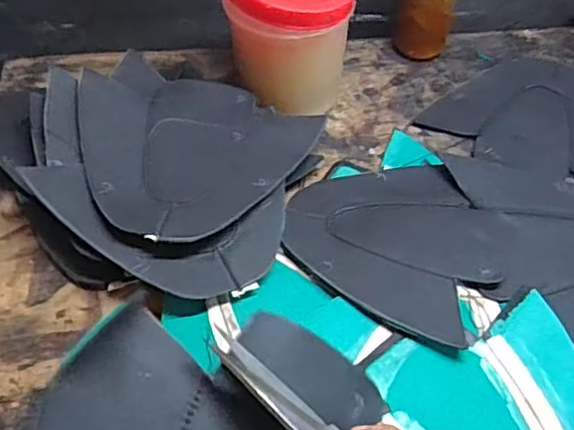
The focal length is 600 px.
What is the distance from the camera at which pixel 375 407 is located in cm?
30.0

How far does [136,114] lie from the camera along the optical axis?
21.65 inches

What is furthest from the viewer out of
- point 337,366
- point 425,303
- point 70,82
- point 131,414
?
point 70,82

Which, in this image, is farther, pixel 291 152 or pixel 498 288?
pixel 291 152

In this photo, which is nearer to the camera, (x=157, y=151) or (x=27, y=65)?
(x=157, y=151)

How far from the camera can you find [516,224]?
0.49 m

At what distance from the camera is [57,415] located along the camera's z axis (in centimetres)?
23.6

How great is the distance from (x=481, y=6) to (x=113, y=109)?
46.0 centimetres

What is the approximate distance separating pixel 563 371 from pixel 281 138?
0.30m

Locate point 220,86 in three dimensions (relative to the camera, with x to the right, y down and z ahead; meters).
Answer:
(-0.066, -0.128, 0.598)

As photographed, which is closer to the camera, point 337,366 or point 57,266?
point 337,366

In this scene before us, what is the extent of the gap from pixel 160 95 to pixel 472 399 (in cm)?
37.9

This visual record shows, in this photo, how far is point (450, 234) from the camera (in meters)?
0.48

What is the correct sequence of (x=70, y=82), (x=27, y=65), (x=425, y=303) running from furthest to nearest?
(x=27, y=65), (x=70, y=82), (x=425, y=303)

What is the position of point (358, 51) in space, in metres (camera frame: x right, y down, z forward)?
(0.084, -0.193, 0.698)

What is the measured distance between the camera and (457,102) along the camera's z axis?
63.1 centimetres

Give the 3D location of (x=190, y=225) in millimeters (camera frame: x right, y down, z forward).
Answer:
(-74, 8, 466)

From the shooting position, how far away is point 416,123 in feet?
2.03

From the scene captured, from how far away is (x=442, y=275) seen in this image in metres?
0.45

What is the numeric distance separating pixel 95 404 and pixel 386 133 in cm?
43.7

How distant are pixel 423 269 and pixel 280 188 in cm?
13.6

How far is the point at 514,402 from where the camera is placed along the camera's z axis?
38.6 centimetres

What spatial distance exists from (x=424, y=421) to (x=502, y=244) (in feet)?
0.53
